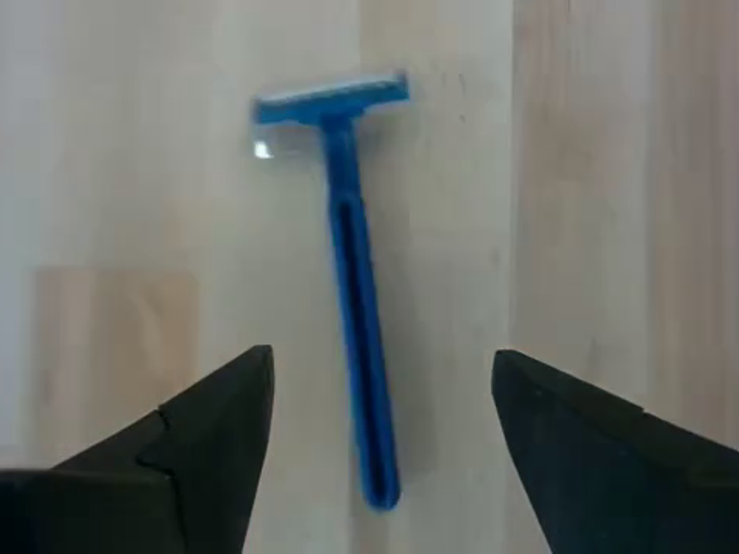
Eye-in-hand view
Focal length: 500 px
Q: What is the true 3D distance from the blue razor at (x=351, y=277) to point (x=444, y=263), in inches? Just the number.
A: 1.2
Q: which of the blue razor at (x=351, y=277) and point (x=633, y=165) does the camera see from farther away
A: point (x=633, y=165)
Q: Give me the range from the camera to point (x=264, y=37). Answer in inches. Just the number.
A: 5.7
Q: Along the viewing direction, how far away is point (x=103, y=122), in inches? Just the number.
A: 5.3
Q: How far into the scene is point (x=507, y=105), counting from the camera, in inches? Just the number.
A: 6.2
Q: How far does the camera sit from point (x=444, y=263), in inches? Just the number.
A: 6.0
